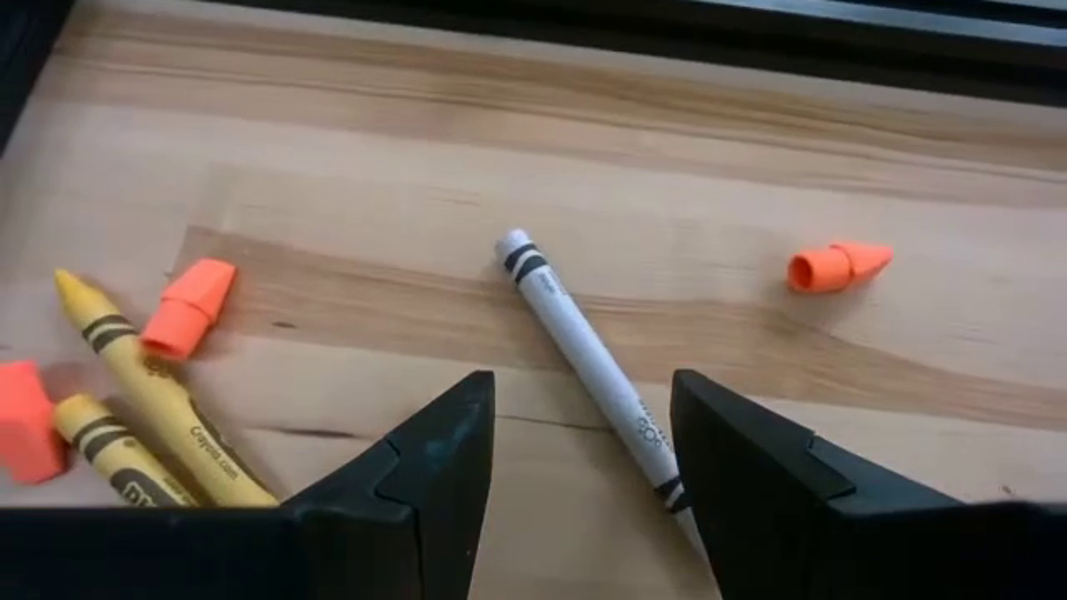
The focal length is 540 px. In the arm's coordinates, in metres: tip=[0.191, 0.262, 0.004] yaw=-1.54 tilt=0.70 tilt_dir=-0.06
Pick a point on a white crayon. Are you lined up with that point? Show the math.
White crayon: pixel (594, 367)
Spot straight below the gripper: (577, 409)
Gap right in the picture ≈ 0.003 m
Gap up in the picture ≈ 0.009 m
Picture right, in the arm's axes = (cos(yaw), sin(yaw)) = (cos(-1.54), sin(-1.54)) = (0.031, -1.000)
Picture up, in the arm's axes = (-sin(yaw), cos(yaw)) = (1.000, 0.031)
Move = gap right · picture right + gap up · picture up = 0.003 · (0.031, -1.000) + 0.009 · (1.000, 0.031) = (0.009, -0.003) m
New position = tip + move = (0.191, 0.262) + (0.009, -0.003) = (0.200, 0.259) m
Length of the move = √(0.009² + (-0.003)²) = 0.009 m
Lined up (within 0.02 m)? 0.009 < 0.02, so yes
